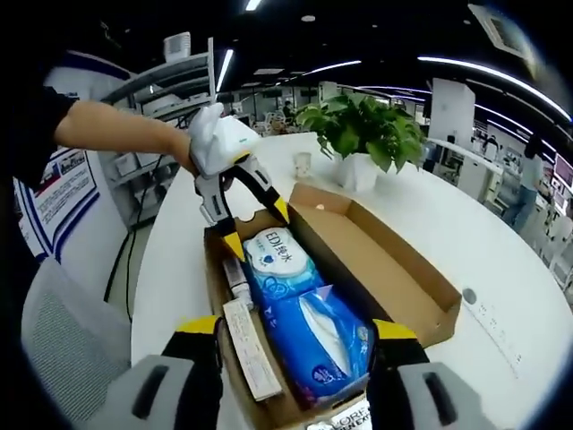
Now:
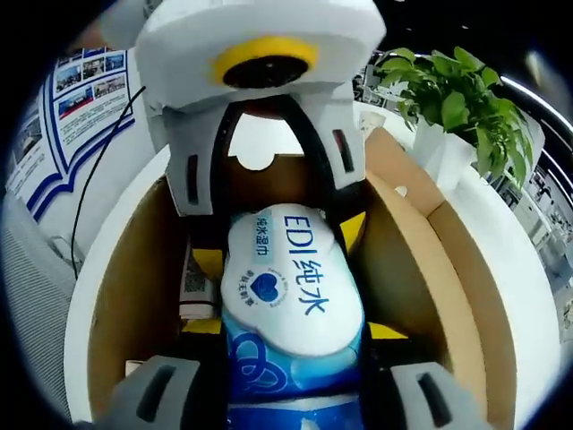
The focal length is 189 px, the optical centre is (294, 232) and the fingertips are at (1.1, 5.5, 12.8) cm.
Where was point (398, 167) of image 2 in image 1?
[313, 197]
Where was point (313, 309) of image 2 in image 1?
[287, 260]
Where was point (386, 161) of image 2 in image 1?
[305, 196]
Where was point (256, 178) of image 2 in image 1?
[249, 224]
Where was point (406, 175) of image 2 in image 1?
[319, 198]
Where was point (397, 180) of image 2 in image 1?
[315, 203]
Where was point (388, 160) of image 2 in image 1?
[306, 196]
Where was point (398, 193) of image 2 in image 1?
[318, 208]
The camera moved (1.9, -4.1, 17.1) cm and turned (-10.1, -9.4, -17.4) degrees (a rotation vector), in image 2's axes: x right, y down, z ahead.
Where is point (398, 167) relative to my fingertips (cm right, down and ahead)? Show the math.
Same point in image 1: (313, 197)
Lens distortion: too large to triangulate
Depth ≈ 15.2 cm
Right of the camera ≈ 9.8 cm
Down from the camera ≈ -6.1 cm
Offset = (right, down, depth) - fingertips = (9.8, -6.1, 15.2) - (1.1, 5.5, 12.8) = (8.7, -11.6, 2.4) cm
Would the fingertips close on that exact spot? no
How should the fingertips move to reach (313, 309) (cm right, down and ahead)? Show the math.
Same point in image 1: (287, 260)
Lens distortion: small
With the camera's turn undone = (287, 260) rotated by (10.1, 9.4, 17.4) degrees = (315, 228)
Disparity in y = 228 - 309 = -81 px
Pixels from centre = 228 - 232 = -4 px
Depth = (focal length * move down - pixels from centre * move ahead) / disparity = (189 * (-4.1) - (-4) * 17.1) / (-81) = (-774.9 - (-68.4)) / (-81) = -706.5 / (-81) = 8.7 cm
Right of the camera ≈ 0.9 cm
Down from the camera ≈ 3.8 cm
Offset = (right, down, depth) - fingertips = (0.9, 3.8, 8.7) - (1.1, 5.5, 12.8) = (-0.2, -1.7, -4.1) cm
Would the fingertips close on that exact spot? maybe
